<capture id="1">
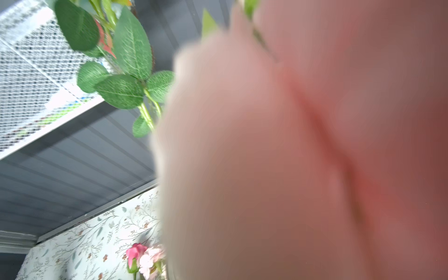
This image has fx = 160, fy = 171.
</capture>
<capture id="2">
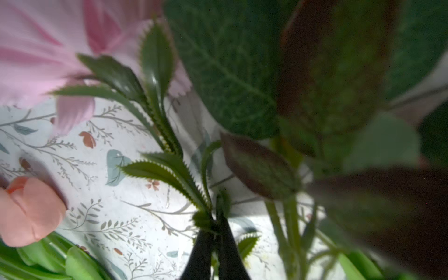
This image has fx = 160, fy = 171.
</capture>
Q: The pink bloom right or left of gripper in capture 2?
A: left
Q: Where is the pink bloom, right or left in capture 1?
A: left
